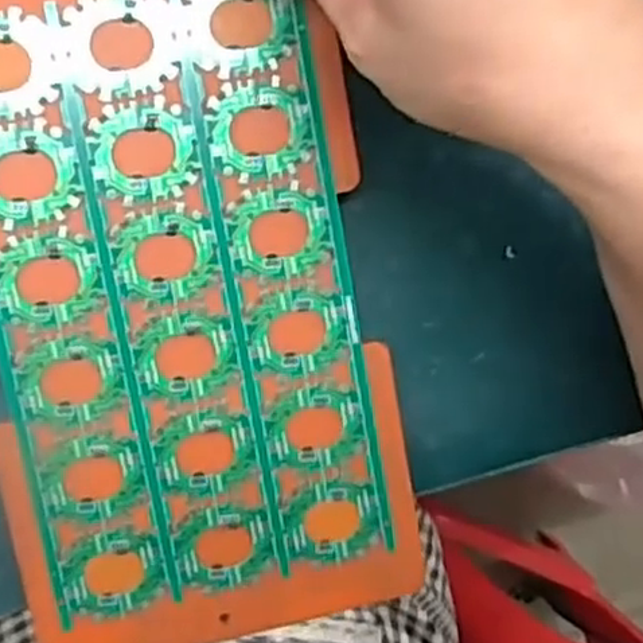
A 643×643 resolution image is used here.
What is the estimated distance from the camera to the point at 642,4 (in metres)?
0.230

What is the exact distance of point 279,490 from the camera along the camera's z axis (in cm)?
29.6

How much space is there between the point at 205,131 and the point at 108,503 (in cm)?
12.8

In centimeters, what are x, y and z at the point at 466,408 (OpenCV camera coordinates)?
(5.3, 3.3, 33.4)

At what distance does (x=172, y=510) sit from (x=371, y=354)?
0.289 ft

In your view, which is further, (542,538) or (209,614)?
(542,538)

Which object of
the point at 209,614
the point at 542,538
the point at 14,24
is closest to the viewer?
the point at 14,24

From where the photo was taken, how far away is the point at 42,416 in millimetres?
271

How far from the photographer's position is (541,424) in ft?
1.105

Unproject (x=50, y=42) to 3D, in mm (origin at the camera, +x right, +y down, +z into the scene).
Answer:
(-85, -88, 263)

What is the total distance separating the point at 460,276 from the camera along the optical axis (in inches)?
13.00

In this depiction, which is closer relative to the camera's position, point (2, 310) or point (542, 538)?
point (2, 310)

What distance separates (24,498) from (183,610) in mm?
69

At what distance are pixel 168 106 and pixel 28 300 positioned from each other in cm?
7.7

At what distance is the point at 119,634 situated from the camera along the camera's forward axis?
28.7 centimetres

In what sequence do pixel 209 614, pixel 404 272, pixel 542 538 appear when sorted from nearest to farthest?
pixel 209 614, pixel 404 272, pixel 542 538

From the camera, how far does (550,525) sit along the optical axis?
1191mm

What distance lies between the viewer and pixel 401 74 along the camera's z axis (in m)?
0.236

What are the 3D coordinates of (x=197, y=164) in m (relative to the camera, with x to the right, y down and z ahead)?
(-0.041, -0.051, 0.279)

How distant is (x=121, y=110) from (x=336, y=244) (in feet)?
0.275

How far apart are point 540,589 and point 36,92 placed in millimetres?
858

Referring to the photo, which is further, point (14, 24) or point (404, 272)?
point (404, 272)

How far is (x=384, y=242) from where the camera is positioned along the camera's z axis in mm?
324
